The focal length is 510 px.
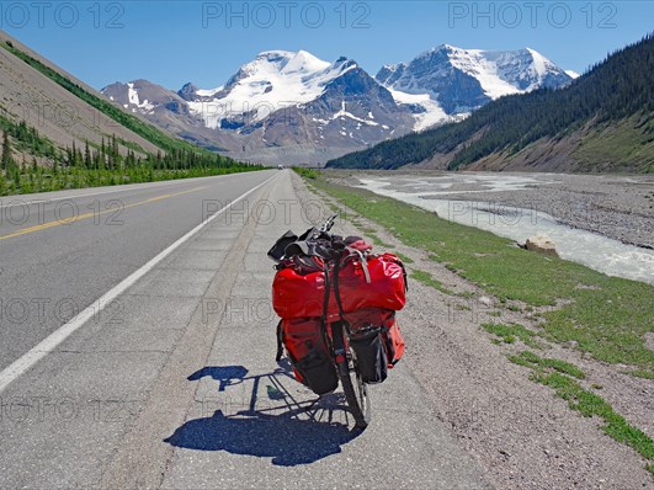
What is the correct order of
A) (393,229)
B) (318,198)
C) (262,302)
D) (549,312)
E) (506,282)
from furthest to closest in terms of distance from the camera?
(318,198) → (393,229) → (506,282) → (549,312) → (262,302)

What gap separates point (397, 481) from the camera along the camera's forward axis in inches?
137

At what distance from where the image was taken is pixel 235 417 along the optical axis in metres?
4.26

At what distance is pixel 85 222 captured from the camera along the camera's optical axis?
15.6m

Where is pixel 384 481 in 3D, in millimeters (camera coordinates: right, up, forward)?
(395, -1622, 3482)

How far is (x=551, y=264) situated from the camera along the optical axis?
14.9m

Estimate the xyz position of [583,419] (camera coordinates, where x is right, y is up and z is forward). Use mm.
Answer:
(2439, -1660, 4865)

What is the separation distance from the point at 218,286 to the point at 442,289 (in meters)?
4.49

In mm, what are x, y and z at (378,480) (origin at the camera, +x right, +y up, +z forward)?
(355, -1621, 3497)

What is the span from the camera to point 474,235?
20.5 meters

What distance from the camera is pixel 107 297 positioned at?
737 cm

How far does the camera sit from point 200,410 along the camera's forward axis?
431 cm

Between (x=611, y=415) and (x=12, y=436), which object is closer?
(x=12, y=436)

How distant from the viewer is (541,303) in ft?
32.7

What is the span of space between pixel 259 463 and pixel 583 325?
280 inches

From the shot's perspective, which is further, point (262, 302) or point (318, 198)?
point (318, 198)

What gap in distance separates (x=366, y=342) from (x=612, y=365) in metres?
4.77

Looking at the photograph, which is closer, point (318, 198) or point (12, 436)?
point (12, 436)

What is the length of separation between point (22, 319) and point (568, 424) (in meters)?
6.21

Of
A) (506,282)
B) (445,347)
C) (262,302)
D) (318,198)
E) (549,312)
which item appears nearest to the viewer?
(445,347)

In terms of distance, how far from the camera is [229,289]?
27.7ft

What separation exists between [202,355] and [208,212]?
1638cm

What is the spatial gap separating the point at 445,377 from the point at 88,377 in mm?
3559
